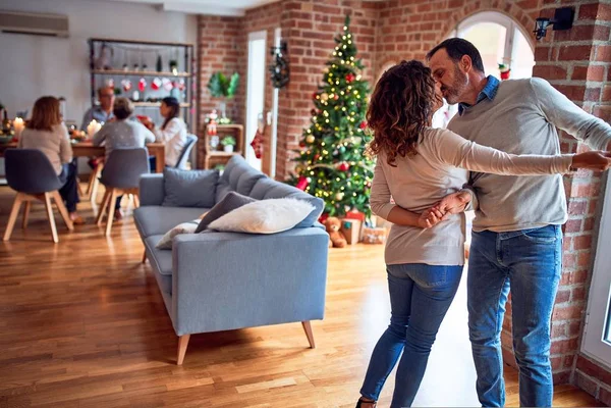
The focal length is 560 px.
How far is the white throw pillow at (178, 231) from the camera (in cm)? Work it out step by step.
Endpoints: (157, 248), (199, 218)
Actual size ≈ 31.3 cm
Size in the image = √((199 - 157)² + (248 - 218)²) = 52 px
Distance from the camera = focal length · actual size / size in the image = 560 · 31.3 / 52 = 337.1 cm
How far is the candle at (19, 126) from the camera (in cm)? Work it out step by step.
Endpoints: (24, 120), (15, 136)
Actual size ≈ 17.8 cm
Size in the image = √((24 - 15)² + (136 - 120)²) = 18 px
Distance from the camera = focal length · actual size / size in the image = 560 · 17.8 / 18 = 553.8 cm
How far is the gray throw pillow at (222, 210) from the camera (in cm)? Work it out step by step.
Endpoints: (195, 232), (253, 198)
Actual size ≈ 39.9 cm
Size in the image = √((253 - 195)² + (232 - 198)²) = 67 px
Distance from the camera = focal length · actual size / size in the image = 560 · 39.9 / 67 = 333.5 cm
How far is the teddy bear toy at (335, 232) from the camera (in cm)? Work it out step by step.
Endpoints: (330, 216), (339, 248)
Actual size ≈ 31.4 cm
Size in the image = √((339 - 330)² + (248 - 216)²) = 33 px
Distance from the camera = focal length · actual size / size in the image = 560 · 31.4 / 33 = 532.8 cm
